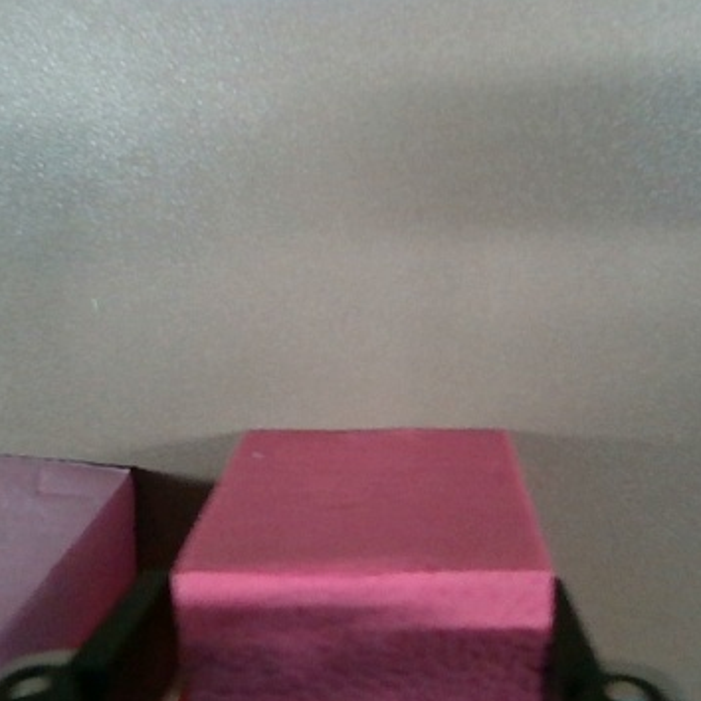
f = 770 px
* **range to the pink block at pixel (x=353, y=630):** 0.120 m
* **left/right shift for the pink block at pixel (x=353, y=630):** Right 0.003 m
